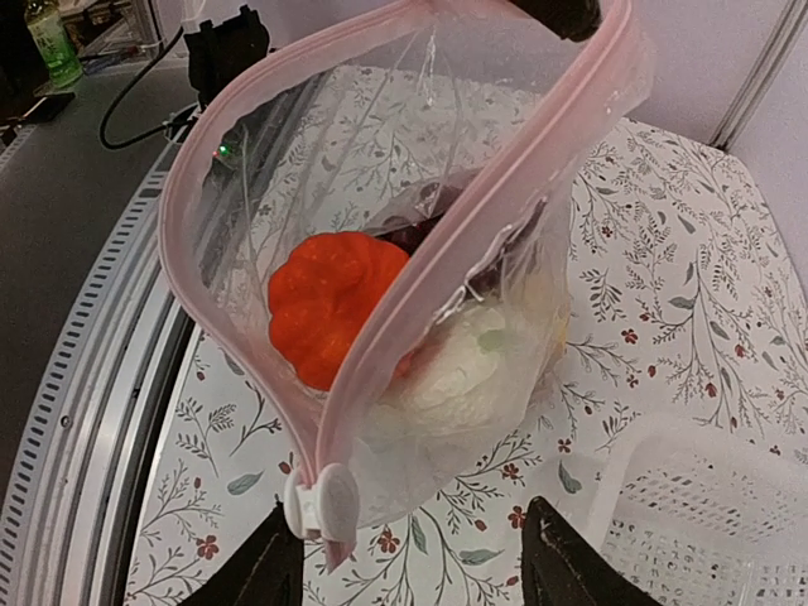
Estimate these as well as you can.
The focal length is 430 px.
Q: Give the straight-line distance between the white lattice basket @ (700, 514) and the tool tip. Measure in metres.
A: Approximately 0.298 m
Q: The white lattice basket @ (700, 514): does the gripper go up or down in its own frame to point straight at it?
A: Down
